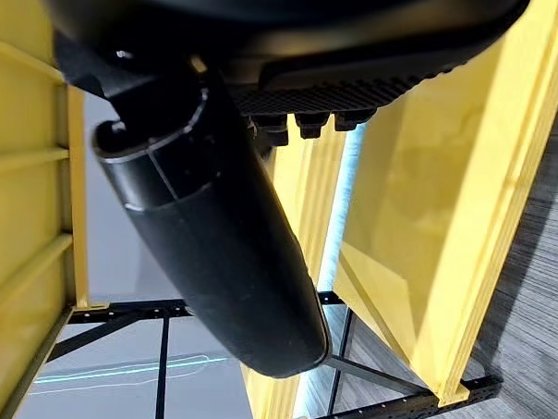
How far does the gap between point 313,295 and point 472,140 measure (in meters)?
0.55

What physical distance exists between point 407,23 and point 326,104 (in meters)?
0.03

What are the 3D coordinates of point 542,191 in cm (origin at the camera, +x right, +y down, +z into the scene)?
(55.9, -3.7, 58.5)

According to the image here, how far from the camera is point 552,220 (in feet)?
1.85

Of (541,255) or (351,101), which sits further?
(541,255)

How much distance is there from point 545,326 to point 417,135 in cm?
47.6

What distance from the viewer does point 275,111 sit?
7.9cm

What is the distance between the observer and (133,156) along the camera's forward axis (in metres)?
0.05

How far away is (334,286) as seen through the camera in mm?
957

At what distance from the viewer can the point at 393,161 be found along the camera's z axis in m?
0.70

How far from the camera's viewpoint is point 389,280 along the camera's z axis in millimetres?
690

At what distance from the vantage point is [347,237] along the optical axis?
888mm

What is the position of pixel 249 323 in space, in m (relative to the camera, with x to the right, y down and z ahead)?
(-0.007, 0.029, 0.070)

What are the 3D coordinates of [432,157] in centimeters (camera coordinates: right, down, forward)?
(32.1, -10.8, 58.4)

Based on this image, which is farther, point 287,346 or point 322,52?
point 287,346

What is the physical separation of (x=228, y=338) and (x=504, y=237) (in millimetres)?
513

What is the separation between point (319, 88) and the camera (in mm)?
65

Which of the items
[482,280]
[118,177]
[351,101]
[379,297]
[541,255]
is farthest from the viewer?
[379,297]

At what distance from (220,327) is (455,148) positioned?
23.41 inches

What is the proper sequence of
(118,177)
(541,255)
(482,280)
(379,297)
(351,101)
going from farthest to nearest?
(379,297), (541,255), (482,280), (351,101), (118,177)

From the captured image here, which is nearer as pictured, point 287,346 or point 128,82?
point 128,82

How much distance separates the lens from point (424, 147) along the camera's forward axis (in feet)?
2.00

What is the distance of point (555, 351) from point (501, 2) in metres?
0.78
